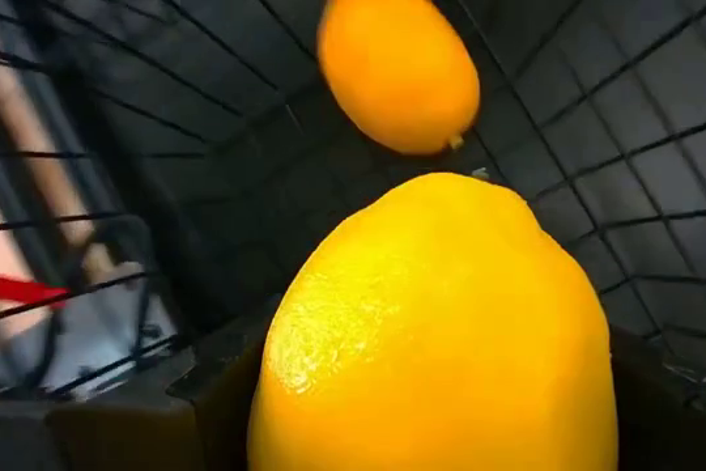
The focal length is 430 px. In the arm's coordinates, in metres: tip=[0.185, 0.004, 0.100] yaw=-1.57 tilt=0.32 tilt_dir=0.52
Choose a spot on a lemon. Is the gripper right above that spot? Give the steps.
Lemon: at (441, 342)
Where the gripper would land: (411, 314)
Offset right in the image ≈ 0.008 m
Offset up in the image ≈ 0.007 m, ignoring height (the point only appears below the landing spot because of the viewpoint)
Image right, in the arm's axes = (cos(yaw), sin(yaw)) = (cos(-1.57), sin(-1.57)) = (0.001, -1.000)
Image up, in the arm's axes = (-sin(yaw), cos(yaw)) = (1.000, 0.001)
Move = offset right × image right + offset up × image up = 0.008 × (0.001, -1.000) + 0.007 × (1.000, 0.001) = (0.007, -0.008) m
Target = tip + move = (0.185, 0.004) + (0.007, -0.008) = (0.192, -0.004) m
Distance to move = √(0.007² + (-0.008)²) = 0.011 m
Lined up (within 0.02 m)? 0.011 < 0.02, so yes
